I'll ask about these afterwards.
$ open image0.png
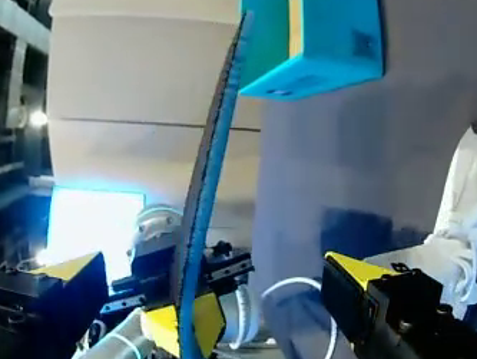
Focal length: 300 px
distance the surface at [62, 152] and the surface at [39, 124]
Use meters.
4.55m
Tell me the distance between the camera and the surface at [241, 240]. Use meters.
2.18m
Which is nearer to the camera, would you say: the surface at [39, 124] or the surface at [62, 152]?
The surface at [62, 152]
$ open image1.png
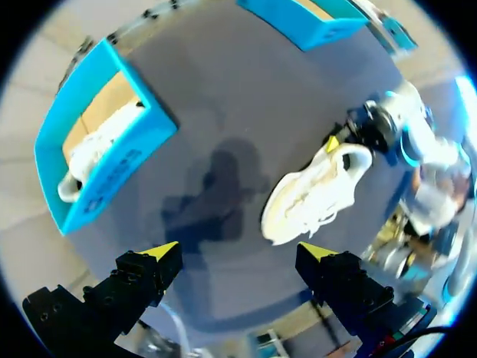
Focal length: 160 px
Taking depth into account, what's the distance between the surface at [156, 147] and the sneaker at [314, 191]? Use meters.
0.33m
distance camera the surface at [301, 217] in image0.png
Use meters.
0.67m
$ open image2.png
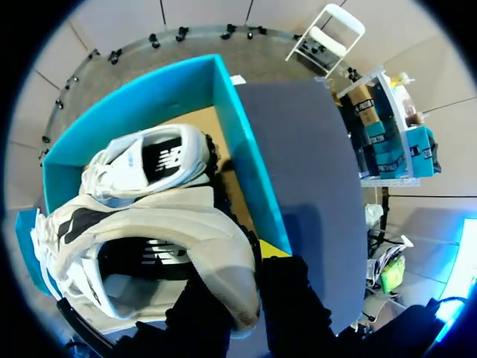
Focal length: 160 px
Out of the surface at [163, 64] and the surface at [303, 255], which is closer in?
The surface at [303, 255]
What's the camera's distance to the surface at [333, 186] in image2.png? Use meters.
0.33m
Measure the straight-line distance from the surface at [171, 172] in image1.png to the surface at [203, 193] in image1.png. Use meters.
0.09m
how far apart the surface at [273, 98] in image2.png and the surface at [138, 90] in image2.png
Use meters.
0.27m
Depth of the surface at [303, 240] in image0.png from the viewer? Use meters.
0.66m
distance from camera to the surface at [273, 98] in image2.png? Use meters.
0.31m
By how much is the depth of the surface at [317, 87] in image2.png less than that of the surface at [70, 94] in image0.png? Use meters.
1.33m
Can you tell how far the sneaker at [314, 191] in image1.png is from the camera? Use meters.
0.27m
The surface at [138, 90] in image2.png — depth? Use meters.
0.14m
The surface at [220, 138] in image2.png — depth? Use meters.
0.28m
